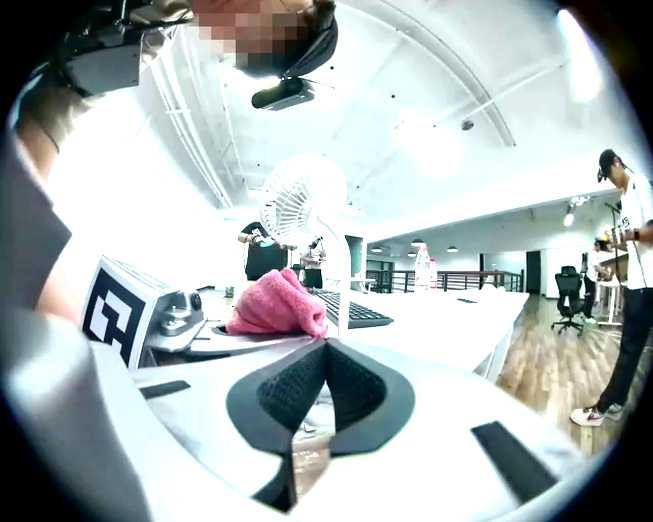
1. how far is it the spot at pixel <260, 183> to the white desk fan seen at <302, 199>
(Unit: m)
5.12
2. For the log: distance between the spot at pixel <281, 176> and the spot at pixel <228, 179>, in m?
5.19
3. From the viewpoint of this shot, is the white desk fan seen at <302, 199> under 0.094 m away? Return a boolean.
False
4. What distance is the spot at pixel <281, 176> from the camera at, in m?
0.17
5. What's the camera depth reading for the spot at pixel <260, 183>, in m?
4.32
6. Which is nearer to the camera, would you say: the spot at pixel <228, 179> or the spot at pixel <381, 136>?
spot at pixel <381, 136>
